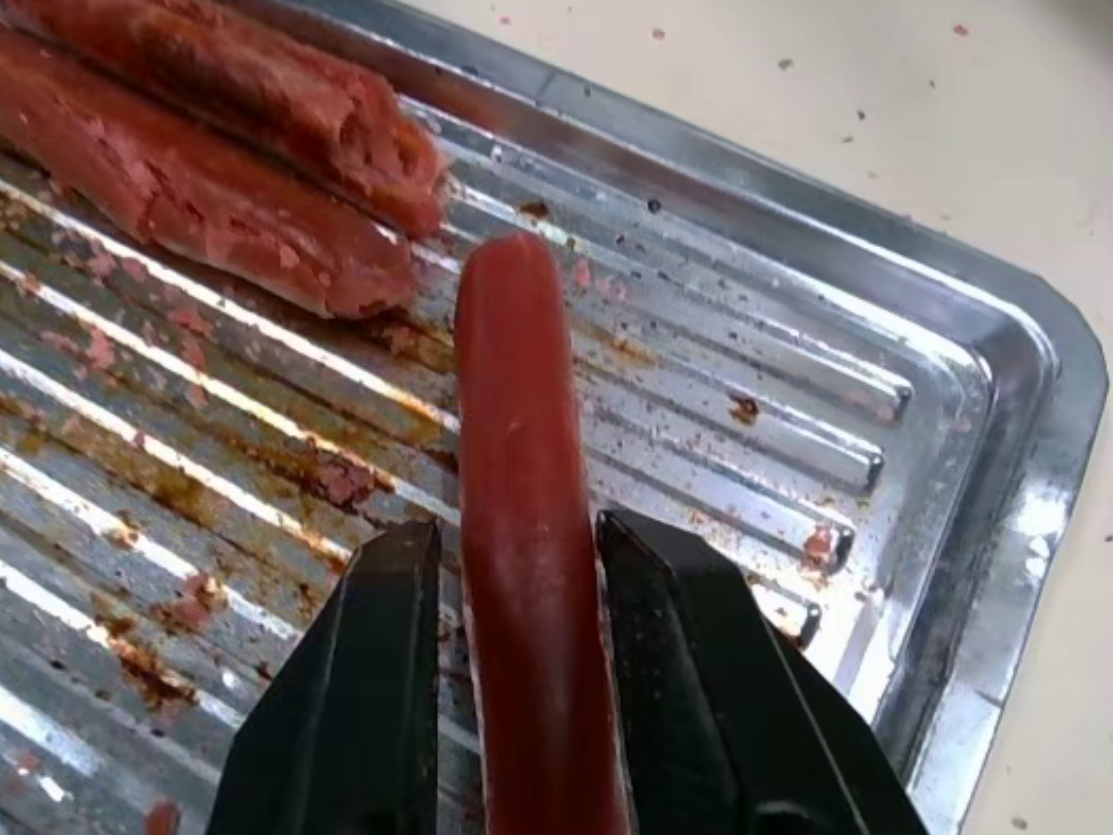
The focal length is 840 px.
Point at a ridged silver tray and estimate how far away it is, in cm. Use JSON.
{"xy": [1005, 366], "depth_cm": 13.0}
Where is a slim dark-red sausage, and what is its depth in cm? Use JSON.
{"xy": [529, 600], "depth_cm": 9.7}
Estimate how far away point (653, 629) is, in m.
0.08
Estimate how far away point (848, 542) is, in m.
0.12
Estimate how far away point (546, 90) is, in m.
0.14
